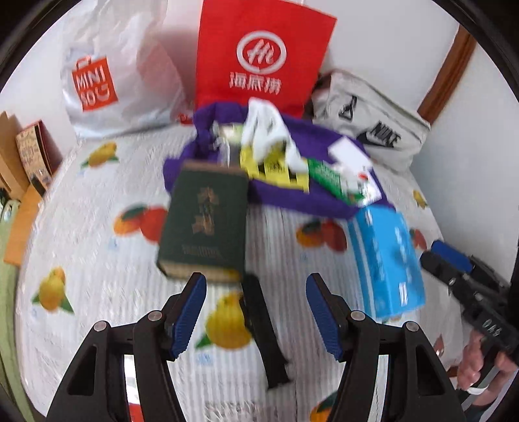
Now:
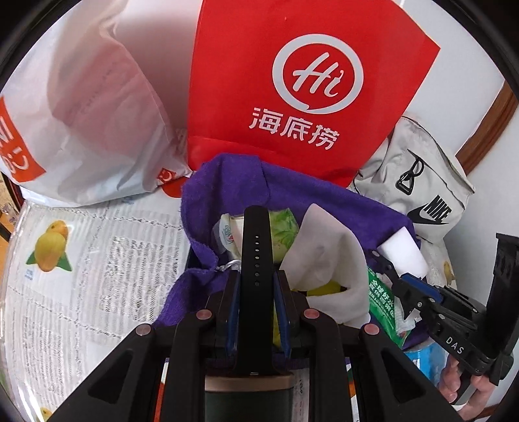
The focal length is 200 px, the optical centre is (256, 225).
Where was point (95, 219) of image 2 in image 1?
[136, 138]
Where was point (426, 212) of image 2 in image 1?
[372, 136]
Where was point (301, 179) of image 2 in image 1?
hidden
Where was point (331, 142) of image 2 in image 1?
[277, 88]
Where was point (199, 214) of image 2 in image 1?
[202, 122]
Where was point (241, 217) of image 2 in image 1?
[225, 127]
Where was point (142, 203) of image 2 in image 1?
[168, 129]
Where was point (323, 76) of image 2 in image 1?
[263, 53]
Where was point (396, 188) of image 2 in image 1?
[339, 118]
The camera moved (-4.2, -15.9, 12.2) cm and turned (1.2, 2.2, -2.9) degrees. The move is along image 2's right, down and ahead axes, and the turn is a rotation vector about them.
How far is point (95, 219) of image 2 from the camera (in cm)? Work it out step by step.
Same point in image 1: (136, 138)
Lens distortion: too large to triangulate
Estimated depth: about 17.1 cm
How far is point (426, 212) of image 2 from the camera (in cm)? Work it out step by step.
Same point in image 1: (372, 136)
Lens distortion: too large to triangulate
Estimated depth: about 25.8 cm
